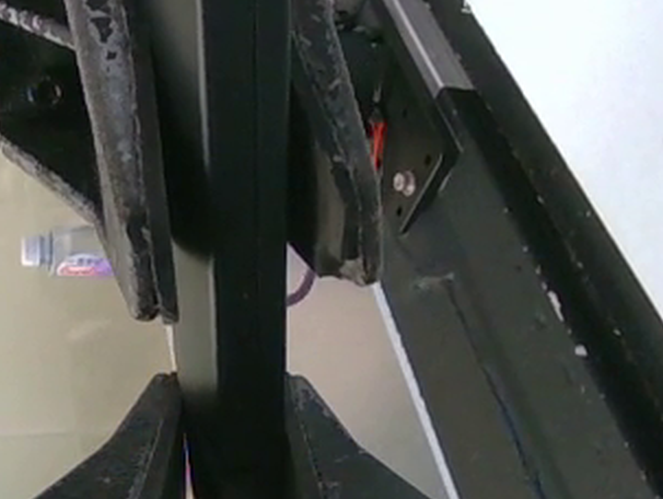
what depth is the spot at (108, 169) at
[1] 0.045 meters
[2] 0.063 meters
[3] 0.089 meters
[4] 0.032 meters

[3]

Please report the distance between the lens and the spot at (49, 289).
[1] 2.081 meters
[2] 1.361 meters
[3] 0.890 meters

[2]

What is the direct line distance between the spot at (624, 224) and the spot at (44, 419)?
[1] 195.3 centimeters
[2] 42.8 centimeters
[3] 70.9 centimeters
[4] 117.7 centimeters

[4]

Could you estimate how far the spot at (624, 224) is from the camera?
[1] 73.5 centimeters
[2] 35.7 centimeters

[2]

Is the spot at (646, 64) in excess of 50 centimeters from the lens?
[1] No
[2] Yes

[1]

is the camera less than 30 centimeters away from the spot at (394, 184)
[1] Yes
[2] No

[2]

